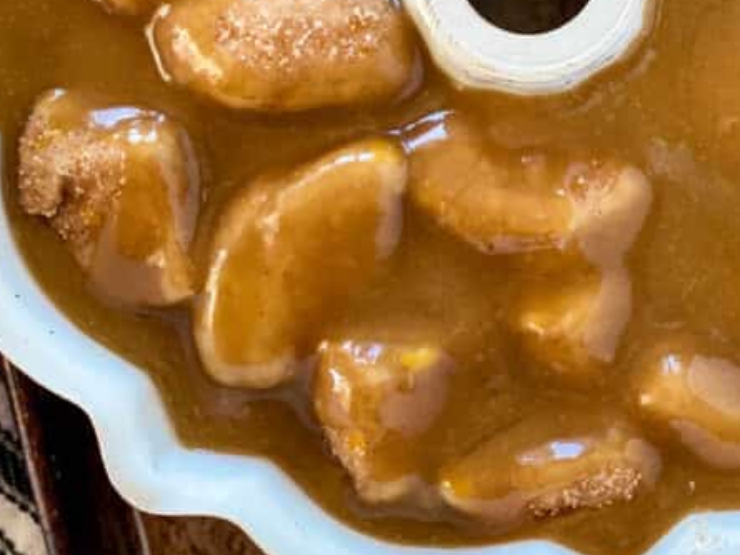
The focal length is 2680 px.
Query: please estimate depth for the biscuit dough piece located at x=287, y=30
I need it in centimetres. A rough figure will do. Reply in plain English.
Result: The distance between the lens and the biscuit dough piece located at x=287, y=30 is 52 cm.
